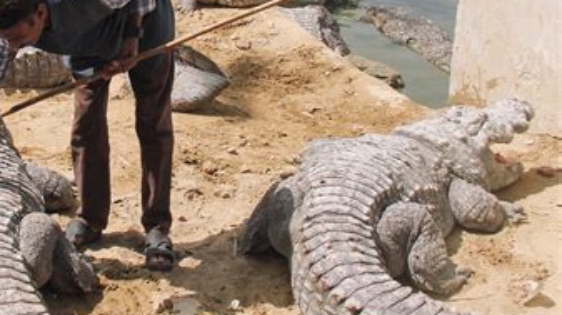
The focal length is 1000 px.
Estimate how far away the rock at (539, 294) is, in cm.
407.0
